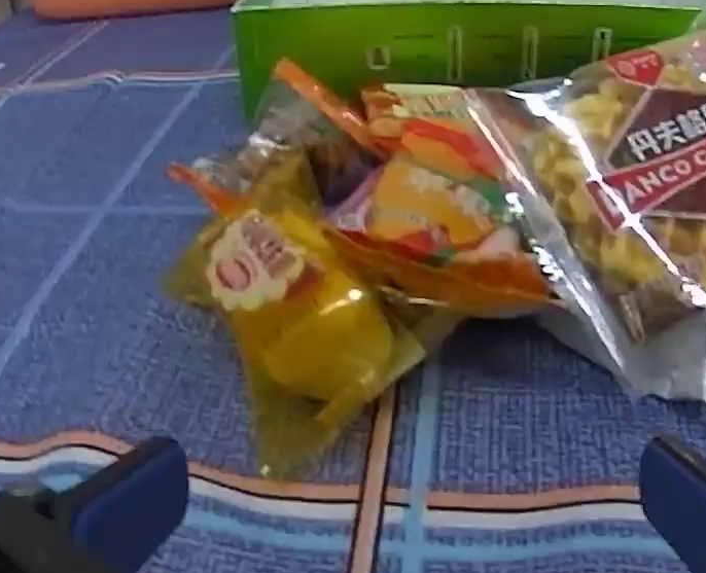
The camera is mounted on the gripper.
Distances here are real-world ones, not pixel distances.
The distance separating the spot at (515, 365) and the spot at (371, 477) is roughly 6 cm.
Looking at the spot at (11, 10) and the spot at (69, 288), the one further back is the spot at (11, 10).
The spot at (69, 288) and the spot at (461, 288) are 17 cm apart.
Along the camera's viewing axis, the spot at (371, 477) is 21 cm out.
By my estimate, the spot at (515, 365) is 24 cm from the camera.
